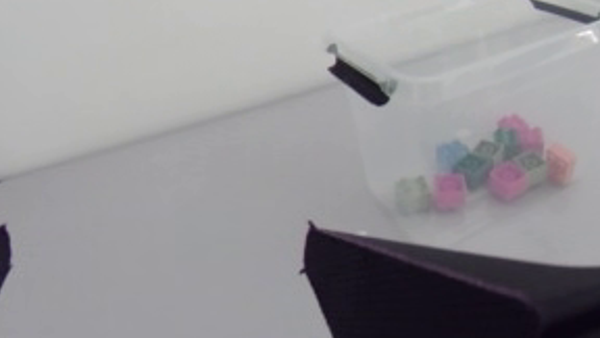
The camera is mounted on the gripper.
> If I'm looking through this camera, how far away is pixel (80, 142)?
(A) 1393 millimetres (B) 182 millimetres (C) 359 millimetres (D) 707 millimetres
(D)
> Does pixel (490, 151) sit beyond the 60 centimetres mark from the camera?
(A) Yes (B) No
(B)
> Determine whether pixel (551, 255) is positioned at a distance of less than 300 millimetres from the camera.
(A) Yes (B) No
(B)
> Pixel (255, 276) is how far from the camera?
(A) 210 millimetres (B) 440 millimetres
(B)
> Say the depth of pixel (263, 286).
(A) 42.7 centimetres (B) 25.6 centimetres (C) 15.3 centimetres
(A)
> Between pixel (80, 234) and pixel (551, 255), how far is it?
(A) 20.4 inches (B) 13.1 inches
(A)
